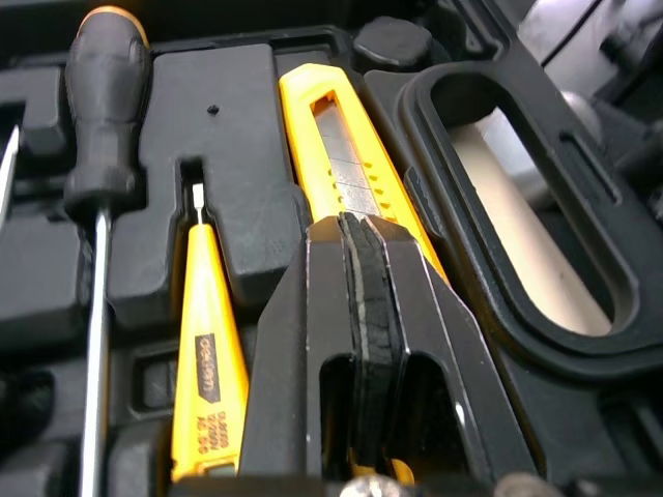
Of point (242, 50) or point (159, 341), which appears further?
point (242, 50)

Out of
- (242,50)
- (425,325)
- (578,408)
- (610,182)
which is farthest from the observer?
(242,50)

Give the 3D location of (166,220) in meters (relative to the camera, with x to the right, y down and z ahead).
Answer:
(-0.046, -0.008, 0.114)

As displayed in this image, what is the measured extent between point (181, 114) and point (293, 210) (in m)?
0.058

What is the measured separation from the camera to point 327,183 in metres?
0.120

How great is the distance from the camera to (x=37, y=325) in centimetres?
9.8

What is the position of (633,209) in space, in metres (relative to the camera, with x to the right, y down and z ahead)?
(0.090, -0.011, 0.120)

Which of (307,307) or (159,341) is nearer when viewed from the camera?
(307,307)

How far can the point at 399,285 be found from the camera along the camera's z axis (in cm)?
6.6

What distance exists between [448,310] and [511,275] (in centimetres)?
4.9

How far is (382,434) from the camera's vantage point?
0.209 feet

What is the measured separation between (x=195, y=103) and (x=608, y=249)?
13.8 cm

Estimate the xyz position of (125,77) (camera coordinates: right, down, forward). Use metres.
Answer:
(-0.072, -0.060, 0.142)

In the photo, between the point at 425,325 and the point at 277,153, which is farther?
the point at 277,153

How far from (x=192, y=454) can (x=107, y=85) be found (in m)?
0.123

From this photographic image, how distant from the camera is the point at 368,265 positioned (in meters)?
0.069

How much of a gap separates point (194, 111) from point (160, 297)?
0.228ft

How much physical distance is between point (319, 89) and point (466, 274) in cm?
8.3

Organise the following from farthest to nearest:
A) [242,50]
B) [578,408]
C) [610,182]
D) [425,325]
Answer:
[242,50], [610,182], [578,408], [425,325]

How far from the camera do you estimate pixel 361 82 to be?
0.513 ft

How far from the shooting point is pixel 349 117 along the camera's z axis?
5.37 inches

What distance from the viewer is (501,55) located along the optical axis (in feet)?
0.525

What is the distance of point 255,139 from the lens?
13.0 cm
